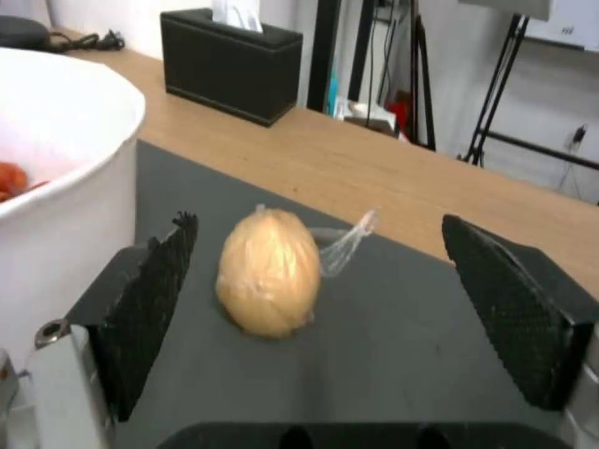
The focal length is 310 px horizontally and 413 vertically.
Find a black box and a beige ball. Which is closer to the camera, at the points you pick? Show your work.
Black box: at (240, 72), depth ≈ 46.6 cm
Beige ball: at (269, 267), depth ≈ 20.3 cm
Comparison: 20.3 < 46.6
Closer: beige ball
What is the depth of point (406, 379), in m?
0.217
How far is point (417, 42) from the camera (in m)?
2.278
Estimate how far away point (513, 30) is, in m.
1.974
